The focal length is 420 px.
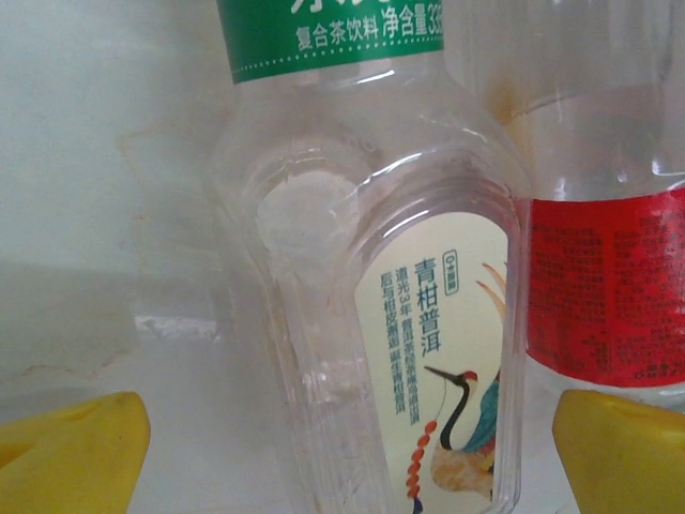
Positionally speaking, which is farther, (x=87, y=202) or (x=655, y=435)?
(x=87, y=202)

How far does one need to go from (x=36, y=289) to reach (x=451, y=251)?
0.088m

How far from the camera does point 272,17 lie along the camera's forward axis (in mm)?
66

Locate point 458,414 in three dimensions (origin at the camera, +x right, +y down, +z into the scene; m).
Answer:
(0.022, 0.030, 0.079)

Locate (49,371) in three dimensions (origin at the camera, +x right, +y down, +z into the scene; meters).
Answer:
(-0.068, 0.027, 0.097)

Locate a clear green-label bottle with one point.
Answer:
(365, 321)

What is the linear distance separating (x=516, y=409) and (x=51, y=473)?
0.187 meters

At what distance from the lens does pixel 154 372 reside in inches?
4.30

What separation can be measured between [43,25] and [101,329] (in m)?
0.064

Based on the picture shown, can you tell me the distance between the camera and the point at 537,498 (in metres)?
0.243

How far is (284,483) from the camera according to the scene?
0.143 m

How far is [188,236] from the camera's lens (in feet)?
0.335

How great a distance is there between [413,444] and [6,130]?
97mm

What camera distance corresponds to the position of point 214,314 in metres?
0.112

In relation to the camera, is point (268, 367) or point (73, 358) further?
point (268, 367)

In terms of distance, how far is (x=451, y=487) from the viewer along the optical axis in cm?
8.5

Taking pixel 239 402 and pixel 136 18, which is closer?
pixel 136 18

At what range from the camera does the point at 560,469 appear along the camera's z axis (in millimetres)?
246
